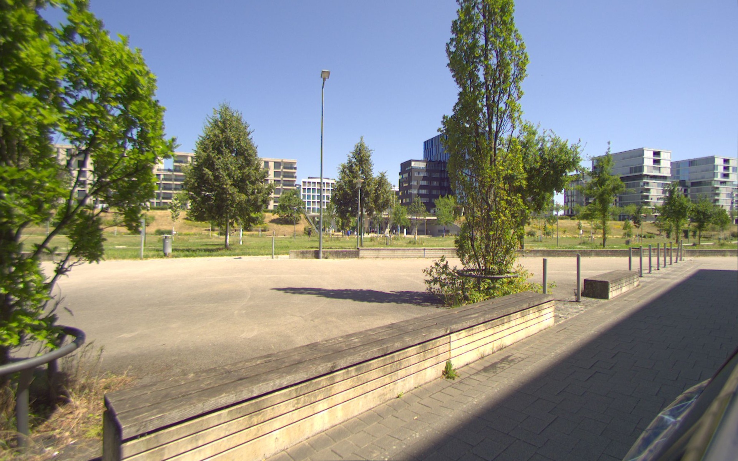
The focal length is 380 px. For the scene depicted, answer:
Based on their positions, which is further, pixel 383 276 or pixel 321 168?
pixel 321 168

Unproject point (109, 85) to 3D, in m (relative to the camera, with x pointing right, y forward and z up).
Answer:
(-1.71, 2.56, 0.91)

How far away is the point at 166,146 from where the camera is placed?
2810mm

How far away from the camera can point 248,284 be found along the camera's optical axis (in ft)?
31.2

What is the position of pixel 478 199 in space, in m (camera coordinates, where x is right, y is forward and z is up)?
(2.33, 7.77, 0.52)

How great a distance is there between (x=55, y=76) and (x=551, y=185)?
21.6 metres

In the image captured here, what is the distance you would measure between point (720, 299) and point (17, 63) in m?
11.5

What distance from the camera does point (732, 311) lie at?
6.81m

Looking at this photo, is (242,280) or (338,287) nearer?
(338,287)

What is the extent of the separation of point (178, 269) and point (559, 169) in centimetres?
1860

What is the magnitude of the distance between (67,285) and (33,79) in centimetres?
887

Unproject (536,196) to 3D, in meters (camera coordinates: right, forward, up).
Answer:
(10.65, 23.65, 1.76)

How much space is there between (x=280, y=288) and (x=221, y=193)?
12978 millimetres

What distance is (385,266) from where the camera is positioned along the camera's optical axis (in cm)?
1364

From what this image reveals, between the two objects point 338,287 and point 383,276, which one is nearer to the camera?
point 338,287

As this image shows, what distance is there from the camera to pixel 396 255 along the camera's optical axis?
16.8 metres

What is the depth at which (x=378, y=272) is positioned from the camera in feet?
40.1

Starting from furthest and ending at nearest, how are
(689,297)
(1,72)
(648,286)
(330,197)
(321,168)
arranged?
(330,197) → (321,168) → (648,286) → (689,297) → (1,72)

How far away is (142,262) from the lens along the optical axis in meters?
13.8

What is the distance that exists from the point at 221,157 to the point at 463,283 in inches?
644

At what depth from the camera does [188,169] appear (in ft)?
67.5

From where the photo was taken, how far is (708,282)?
10713mm

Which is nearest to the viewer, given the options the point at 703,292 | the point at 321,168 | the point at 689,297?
the point at 689,297
